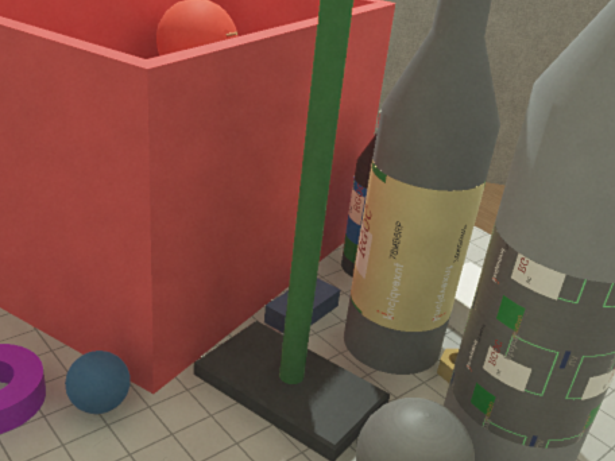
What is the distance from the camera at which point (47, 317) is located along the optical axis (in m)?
0.479

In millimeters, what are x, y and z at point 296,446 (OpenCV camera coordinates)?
(-7, 137, 418)

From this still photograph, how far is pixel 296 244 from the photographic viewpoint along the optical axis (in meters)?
0.399

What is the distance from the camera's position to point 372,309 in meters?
0.473

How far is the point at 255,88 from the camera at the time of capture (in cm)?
43.1

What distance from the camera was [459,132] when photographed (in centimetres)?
40.1

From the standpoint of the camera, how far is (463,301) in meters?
0.535

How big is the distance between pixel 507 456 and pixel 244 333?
0.654ft

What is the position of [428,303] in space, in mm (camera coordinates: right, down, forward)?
(83, 51, 461)

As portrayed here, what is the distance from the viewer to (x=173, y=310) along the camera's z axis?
0.433m

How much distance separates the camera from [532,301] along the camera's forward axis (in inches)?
13.70

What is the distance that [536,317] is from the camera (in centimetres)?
35.0

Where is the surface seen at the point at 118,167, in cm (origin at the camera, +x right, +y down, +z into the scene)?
(-10.7, -3.5, 37.9)
